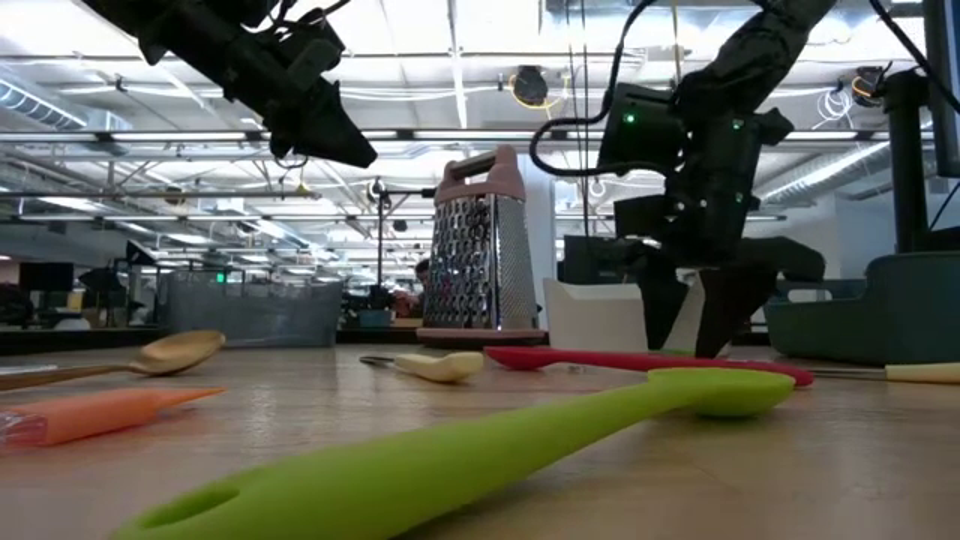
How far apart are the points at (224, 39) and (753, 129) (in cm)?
45.1
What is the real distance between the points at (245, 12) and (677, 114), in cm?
39.6
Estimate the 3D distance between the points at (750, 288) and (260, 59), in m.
0.446
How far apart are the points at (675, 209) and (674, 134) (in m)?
0.083
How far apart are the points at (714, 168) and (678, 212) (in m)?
0.073
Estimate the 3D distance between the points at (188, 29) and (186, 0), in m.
0.024
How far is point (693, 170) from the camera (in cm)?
40.6
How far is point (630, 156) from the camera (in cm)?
42.0
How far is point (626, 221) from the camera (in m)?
0.384
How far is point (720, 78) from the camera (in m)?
0.384
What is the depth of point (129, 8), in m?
0.415
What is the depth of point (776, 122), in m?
0.399
